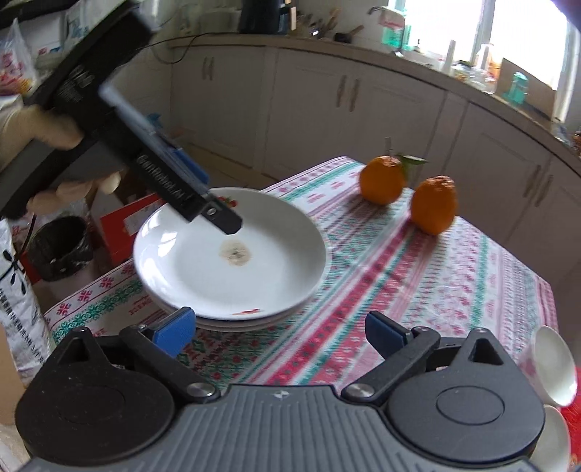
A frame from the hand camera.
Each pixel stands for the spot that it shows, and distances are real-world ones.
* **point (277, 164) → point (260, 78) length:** 454 millimeters
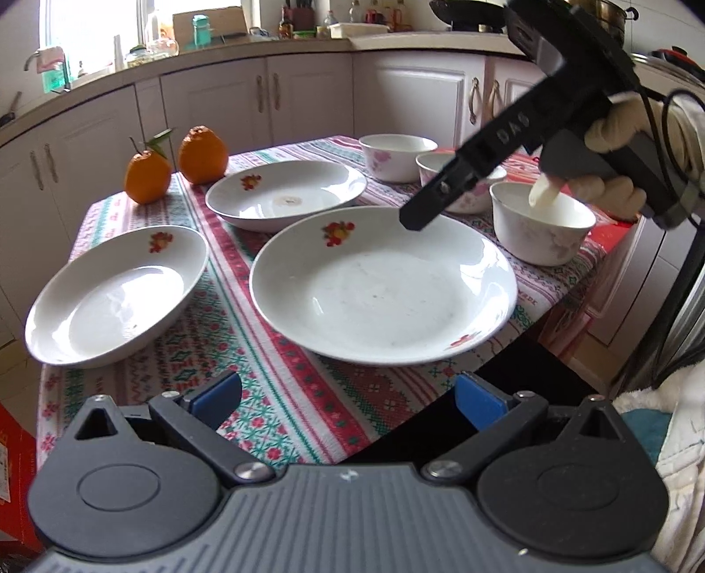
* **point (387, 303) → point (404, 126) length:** 1040 millimeters
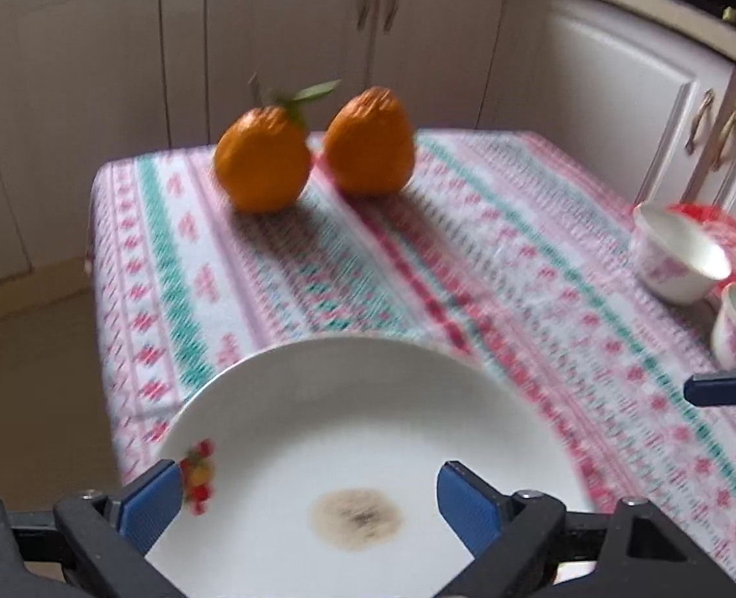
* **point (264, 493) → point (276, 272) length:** 171 millimeters
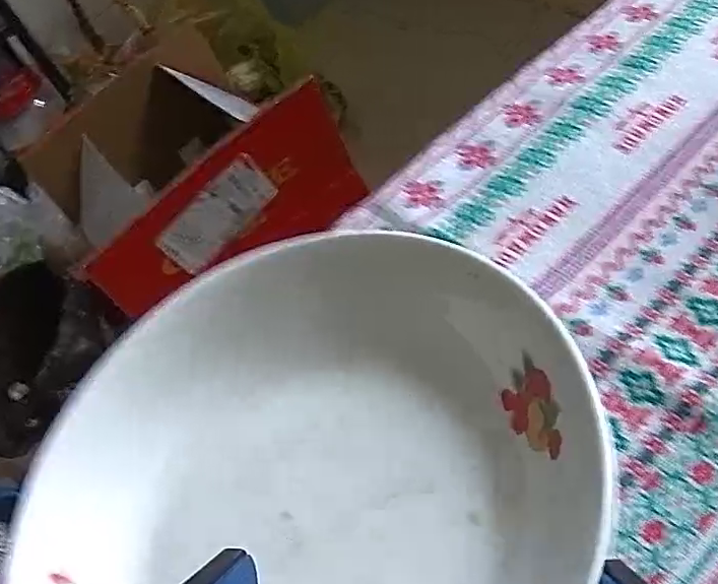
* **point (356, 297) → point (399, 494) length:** 63 millimeters
